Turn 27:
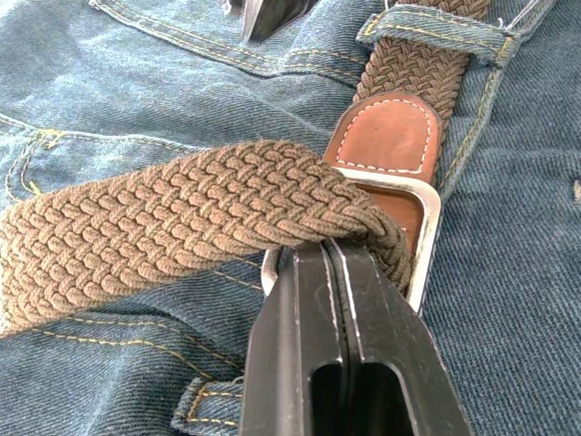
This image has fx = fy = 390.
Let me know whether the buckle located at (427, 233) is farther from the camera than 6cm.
yep

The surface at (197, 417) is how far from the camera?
8.7cm

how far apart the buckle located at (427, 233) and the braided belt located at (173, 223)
6.1cm

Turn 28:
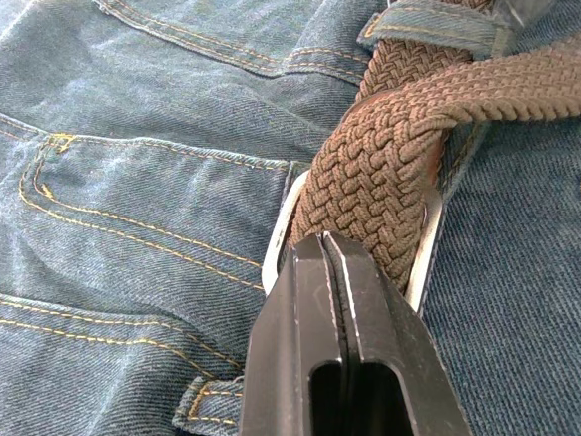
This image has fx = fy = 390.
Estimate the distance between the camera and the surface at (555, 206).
10.1cm

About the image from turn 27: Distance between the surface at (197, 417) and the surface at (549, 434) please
7.5cm

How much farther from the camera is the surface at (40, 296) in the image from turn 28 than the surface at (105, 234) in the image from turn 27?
4.9cm

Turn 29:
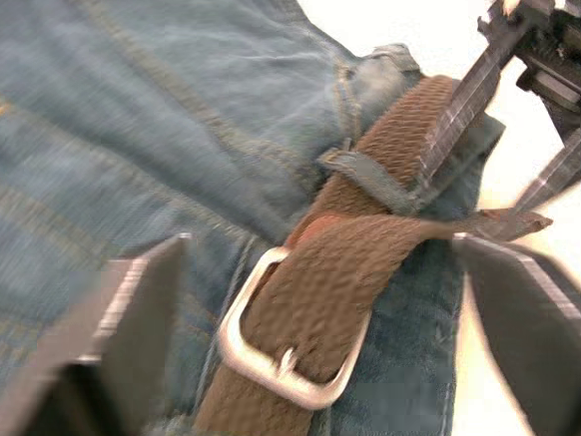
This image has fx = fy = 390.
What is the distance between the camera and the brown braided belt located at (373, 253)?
13.0cm

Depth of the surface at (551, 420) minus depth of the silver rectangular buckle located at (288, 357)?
-5.0cm

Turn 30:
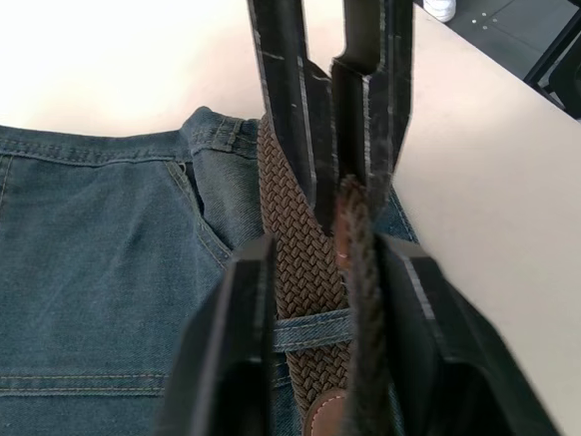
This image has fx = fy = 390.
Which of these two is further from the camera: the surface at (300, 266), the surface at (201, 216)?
the surface at (201, 216)

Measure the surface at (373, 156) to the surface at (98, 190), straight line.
21.2cm

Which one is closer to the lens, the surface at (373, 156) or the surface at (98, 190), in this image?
the surface at (373, 156)

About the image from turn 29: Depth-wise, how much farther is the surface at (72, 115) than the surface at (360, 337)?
5.6cm

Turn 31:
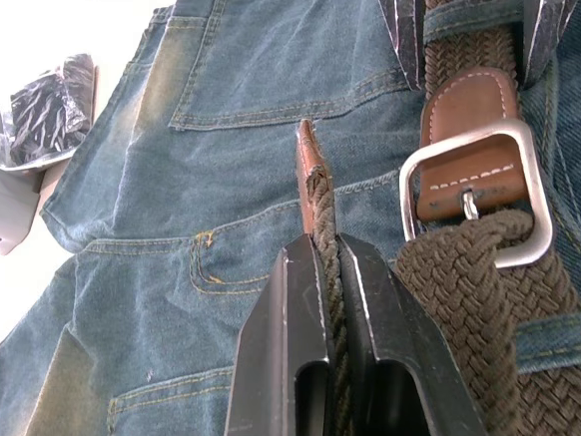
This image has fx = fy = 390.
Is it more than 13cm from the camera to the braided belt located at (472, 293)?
nope

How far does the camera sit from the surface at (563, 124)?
12.4cm

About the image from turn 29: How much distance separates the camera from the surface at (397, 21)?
39.5cm

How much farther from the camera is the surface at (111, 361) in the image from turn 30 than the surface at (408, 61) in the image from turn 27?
6.5cm

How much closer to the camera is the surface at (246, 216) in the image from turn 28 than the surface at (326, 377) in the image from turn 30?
3.6cm

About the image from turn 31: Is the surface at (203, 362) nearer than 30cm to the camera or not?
yep

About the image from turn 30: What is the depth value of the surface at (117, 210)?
24.0cm

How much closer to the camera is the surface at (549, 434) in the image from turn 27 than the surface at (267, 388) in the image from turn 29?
3.5cm

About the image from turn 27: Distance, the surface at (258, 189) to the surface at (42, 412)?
9.1cm

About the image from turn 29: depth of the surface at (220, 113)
21.7cm

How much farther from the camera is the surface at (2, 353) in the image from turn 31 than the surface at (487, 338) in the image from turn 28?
24.9cm

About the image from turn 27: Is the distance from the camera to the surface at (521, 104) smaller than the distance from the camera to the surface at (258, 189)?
nope

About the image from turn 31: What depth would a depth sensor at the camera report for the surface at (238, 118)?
25.7cm

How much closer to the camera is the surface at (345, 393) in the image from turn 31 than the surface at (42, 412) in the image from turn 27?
4.4cm

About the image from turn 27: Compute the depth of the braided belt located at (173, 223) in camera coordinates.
8.2cm

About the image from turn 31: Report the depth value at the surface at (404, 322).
6.3cm

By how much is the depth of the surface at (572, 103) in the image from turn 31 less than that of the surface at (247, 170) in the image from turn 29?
5.7cm

